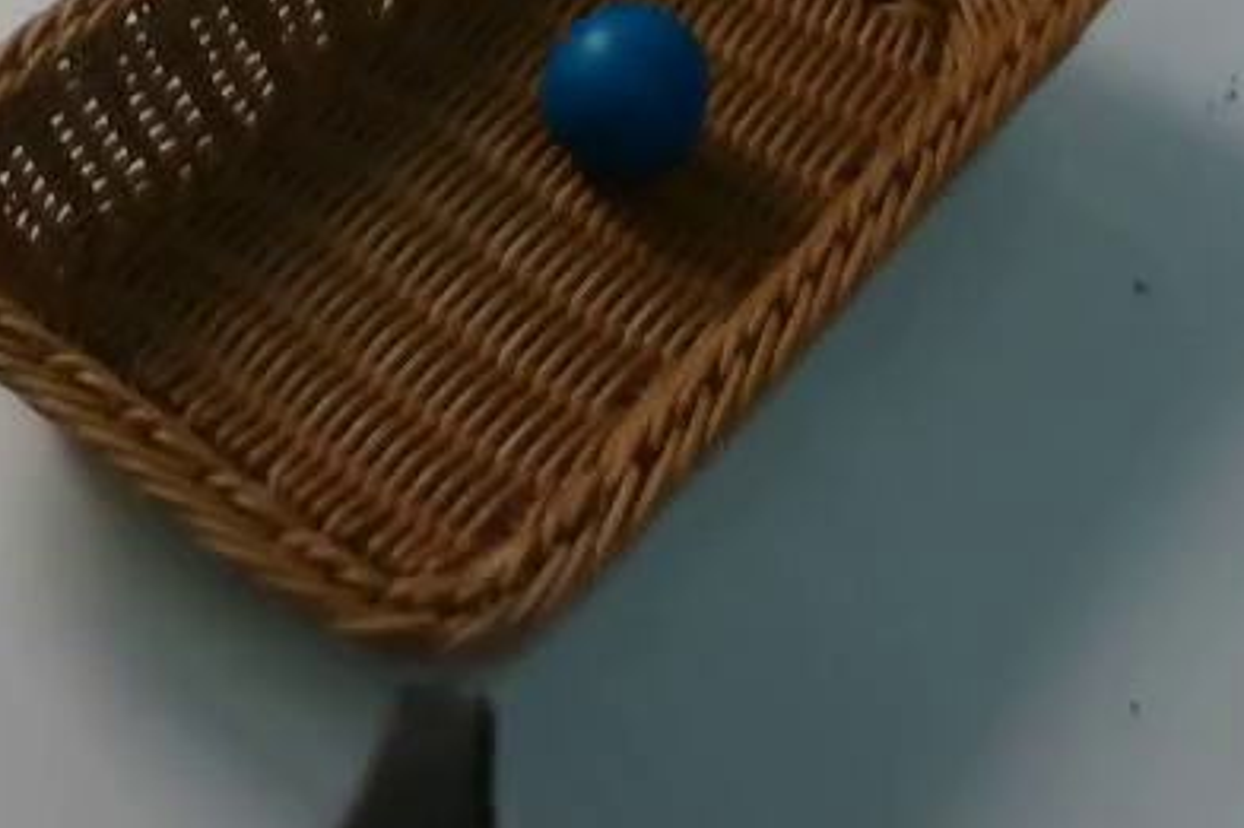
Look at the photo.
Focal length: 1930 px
1. Does the blue ball fit in 7 cm of space side to side? (Y/N)
Y
